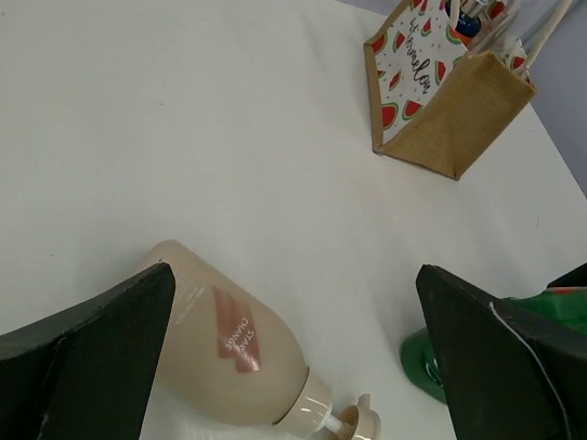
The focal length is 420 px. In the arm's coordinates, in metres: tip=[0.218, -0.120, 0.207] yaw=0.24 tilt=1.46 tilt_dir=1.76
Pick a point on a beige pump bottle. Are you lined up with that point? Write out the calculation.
Beige pump bottle: pixel (226, 350)
Going straight down, the gripper lands at: (198, 373)
Offset right in the picture ≈ 0.015 m
Offset up in the picture ≈ 0.015 m
Picture right, in the arm's axes = (cos(yaw), sin(yaw)) = (cos(0.24), sin(0.24)) = (0.971, 0.238)
Picture up, in the arm's axes = (-sin(yaw), cos(yaw)) = (-0.238, 0.971)
Move = offset right × picture right + offset up × picture up = 0.015 × (0.971, 0.238) + 0.015 × (-0.238, 0.971) = (0.011, 0.018) m
New position = tip + move = (0.218, -0.120) + (0.011, 0.018) = (0.229, -0.102) m
Length of the move = √(0.011² + 0.018²) = 0.021 m
Lined up (within 0.02 m)? 0.021 ≥ 0.02, so no
